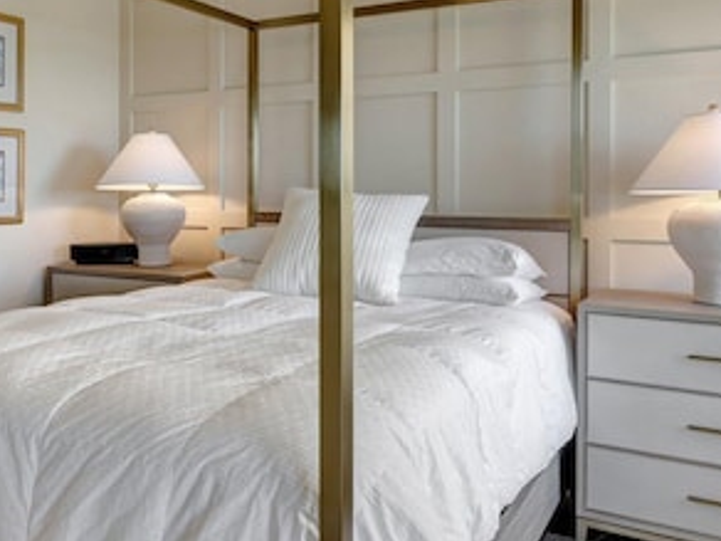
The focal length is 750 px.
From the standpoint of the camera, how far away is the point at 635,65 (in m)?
2.75

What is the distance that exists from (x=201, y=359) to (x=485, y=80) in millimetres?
1887

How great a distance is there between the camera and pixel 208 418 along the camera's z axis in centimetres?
126

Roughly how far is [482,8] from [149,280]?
179 cm

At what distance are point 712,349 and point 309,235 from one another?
130cm

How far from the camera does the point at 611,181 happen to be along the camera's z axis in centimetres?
284

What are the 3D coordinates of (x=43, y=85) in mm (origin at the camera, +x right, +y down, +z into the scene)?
(-1551, -903, 3469)

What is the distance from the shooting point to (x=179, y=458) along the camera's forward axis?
120 cm

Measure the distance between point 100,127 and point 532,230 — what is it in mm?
2301

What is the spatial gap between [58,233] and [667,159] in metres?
2.77

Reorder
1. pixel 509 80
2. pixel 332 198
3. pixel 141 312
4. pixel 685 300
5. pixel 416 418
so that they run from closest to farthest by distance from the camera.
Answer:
pixel 332 198
pixel 416 418
pixel 141 312
pixel 685 300
pixel 509 80

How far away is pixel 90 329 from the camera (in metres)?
1.84

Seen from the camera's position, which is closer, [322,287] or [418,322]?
[322,287]

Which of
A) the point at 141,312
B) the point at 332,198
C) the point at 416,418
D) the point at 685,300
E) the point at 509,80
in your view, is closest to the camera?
the point at 332,198

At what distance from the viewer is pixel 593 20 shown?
2806mm

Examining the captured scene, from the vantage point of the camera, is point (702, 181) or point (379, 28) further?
point (379, 28)

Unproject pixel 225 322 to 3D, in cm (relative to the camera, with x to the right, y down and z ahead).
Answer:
(-37, 14, 202)

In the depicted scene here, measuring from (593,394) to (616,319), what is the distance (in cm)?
24

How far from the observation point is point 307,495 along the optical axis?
3.64 feet

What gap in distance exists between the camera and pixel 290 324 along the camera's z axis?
2.05 metres

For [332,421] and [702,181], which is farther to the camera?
[702,181]

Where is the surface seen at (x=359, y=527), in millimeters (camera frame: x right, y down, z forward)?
(-6, 377, 1150)

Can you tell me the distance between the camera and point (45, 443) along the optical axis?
51.7 inches
